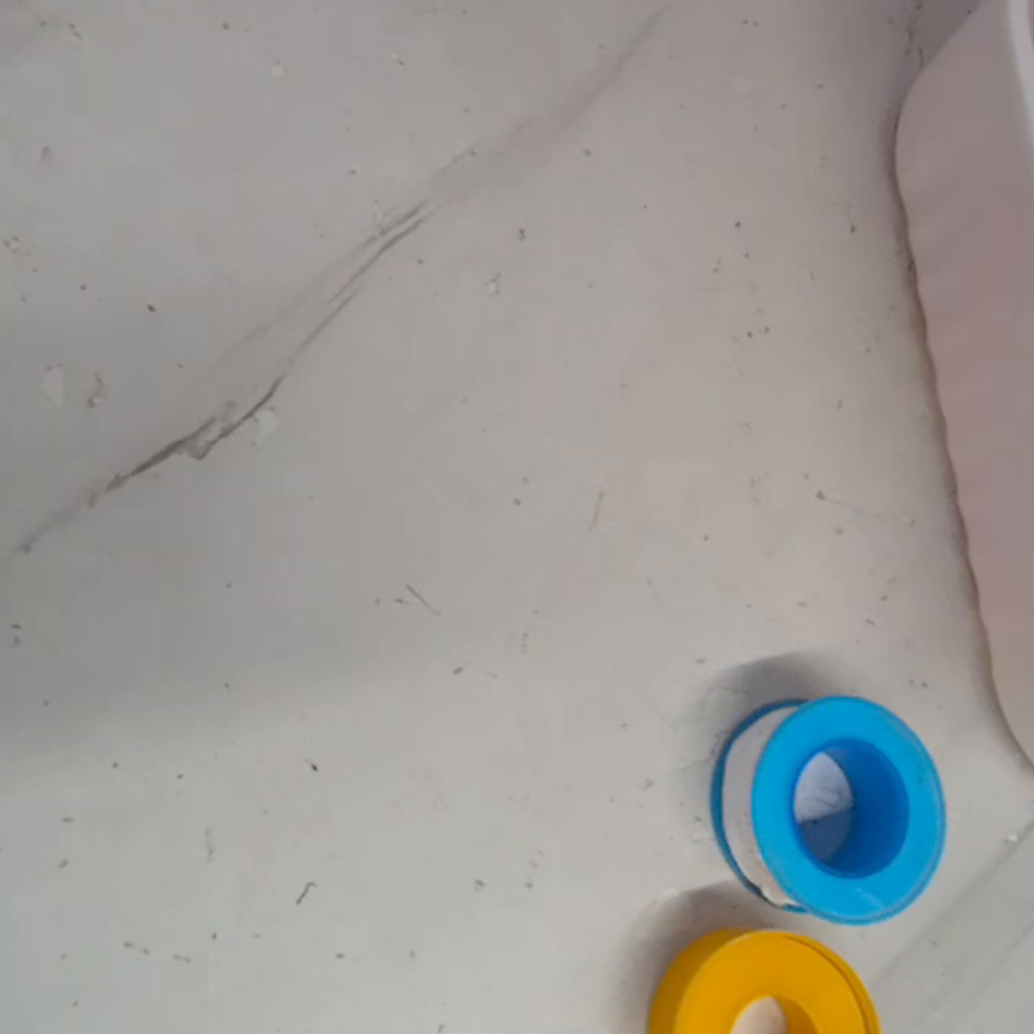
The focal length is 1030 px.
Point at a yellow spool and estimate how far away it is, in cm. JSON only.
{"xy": [745, 965], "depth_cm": 26.0}
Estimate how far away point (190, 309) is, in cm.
28.0
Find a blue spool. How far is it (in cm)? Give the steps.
Pixel: (848, 864)
Endpoints: (713, 809), (944, 809)
Apparent size = 944 - 713 = 231 px
Physical size ≈ 5.8 cm
Depth = focal length * physical size / apparent size = 1030 * 5.8 / 231 = 25.9 cm
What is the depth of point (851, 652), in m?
0.296
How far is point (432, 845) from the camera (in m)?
0.268
